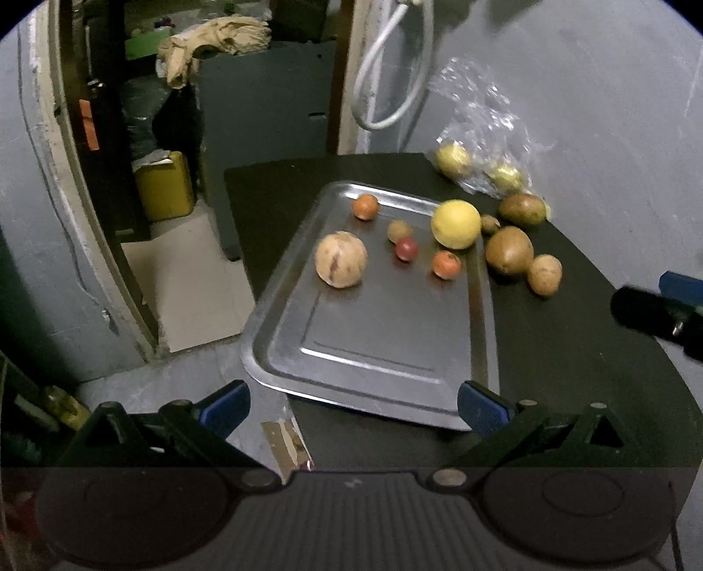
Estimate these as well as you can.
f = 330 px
> What's the depth to the rough grey wall near x=592, y=110? Tell me briefly.
Depth: 12.7 in.
> Which of these two is further from the camera: the pale streaky round fruit near x=341, y=259, the big round yellow citrus near x=454, y=223? Tell me briefly.
The big round yellow citrus is further.
> If you measured straight from the pale streaky round fruit near x=341, y=259 to the rough grey wall near x=592, y=110 with a ruler, what would you get? Tell me briefly.
Close to 17.7 in.
> Is the matte black tabletop near x=571, y=351 out past 22 in from the camera?
No
> For pixel x=404, y=438 and pixel x=162, y=312, whose distance to the camera is larger? Tell me briefly.
The more distant is pixel x=162, y=312.
> i need the depth for the shiny rectangular metal tray near x=382, y=351
Tell me briefly.
Close to 10.5 in.
> Which is nearer to the camera, would you say: pixel x=613, y=369 or pixel x=416, y=47? Tell me briefly.
Pixel x=613, y=369, it seems.
